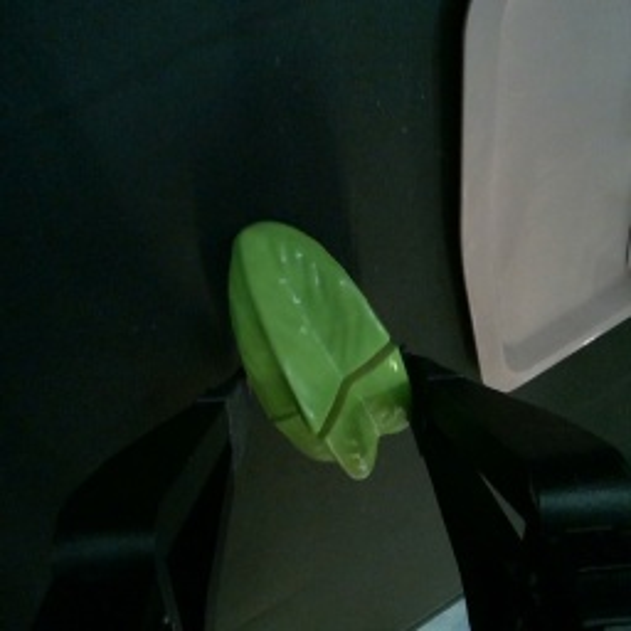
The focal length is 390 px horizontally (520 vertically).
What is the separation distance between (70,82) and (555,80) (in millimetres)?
153

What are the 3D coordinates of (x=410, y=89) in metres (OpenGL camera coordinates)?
(0.030, 0.055, -0.123)

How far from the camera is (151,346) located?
13.3 centimetres

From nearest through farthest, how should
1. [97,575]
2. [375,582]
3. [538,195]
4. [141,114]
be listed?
1. [97,575]
2. [141,114]
3. [538,195]
4. [375,582]

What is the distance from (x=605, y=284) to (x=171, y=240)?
19.1 cm

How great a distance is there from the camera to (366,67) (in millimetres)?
116

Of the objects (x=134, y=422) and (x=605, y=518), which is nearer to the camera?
(x=605, y=518)

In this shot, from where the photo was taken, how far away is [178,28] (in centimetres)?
10.1

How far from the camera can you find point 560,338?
0.608ft

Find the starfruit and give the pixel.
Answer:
[306, 341]

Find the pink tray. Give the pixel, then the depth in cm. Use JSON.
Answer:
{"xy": [555, 173], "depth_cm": 14.9}

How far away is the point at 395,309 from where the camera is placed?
0.506ft

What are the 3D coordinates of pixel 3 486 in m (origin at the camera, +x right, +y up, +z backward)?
(-0.114, -0.046, -0.140)

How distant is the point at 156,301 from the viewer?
0.420 ft

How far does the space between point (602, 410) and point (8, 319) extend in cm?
28.5

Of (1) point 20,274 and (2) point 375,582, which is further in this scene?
(2) point 375,582

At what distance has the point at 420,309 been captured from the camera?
15.8cm

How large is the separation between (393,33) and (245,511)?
0.155m

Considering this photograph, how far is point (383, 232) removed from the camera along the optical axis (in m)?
0.140
